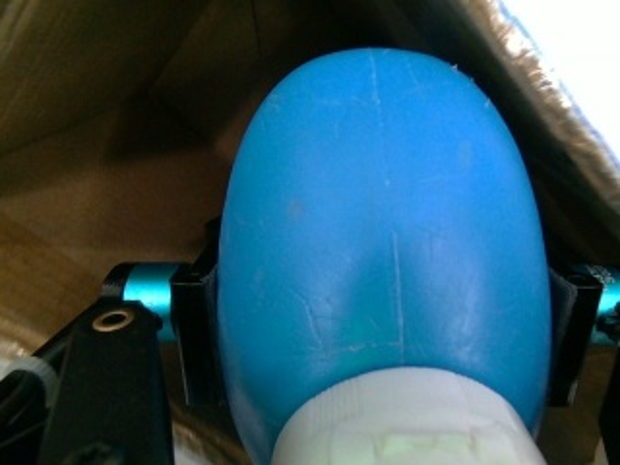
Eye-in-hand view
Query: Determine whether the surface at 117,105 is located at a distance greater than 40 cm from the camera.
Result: No.
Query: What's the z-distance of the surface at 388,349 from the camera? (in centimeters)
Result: Somewhere near 6.5 cm.
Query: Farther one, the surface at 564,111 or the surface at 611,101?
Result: the surface at 611,101
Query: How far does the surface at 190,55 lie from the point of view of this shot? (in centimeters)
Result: It's roughly 20.8 cm from the lens.
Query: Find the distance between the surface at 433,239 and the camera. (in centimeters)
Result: I'd say 6.8 cm.
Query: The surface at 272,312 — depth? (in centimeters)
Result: It's roughly 7.1 cm from the lens.
